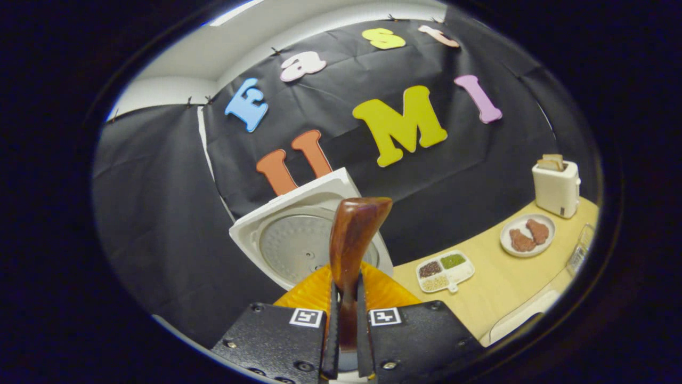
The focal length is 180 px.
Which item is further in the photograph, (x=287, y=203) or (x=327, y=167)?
(x=327, y=167)

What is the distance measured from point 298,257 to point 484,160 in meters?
0.859

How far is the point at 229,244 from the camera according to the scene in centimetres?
60.5

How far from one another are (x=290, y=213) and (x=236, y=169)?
697 mm

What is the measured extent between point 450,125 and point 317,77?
0.645 m

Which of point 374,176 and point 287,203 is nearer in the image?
point 287,203

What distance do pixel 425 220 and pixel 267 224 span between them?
663 mm

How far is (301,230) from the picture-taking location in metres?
0.238

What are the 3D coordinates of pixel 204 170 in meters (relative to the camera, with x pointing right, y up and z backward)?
(-0.724, 0.143, -0.668)

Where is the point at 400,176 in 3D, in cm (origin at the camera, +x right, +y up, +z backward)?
(23.5, 8.6, -66.7)

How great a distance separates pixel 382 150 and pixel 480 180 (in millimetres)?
507

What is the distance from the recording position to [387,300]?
0.262 feet

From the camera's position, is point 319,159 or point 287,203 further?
point 319,159

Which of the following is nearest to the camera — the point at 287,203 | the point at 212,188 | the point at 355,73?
the point at 287,203

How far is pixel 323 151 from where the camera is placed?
66.3 cm

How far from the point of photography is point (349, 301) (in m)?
0.095

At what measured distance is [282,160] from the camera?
2.265 feet

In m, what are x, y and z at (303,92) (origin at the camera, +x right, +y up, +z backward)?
(-0.174, 0.519, -0.622)

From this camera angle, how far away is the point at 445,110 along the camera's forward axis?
566 mm

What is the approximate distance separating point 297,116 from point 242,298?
1.046 meters

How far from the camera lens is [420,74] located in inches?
20.76

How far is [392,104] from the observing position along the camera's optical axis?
1.977ft

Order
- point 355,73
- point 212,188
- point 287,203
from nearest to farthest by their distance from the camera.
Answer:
point 287,203 < point 355,73 < point 212,188
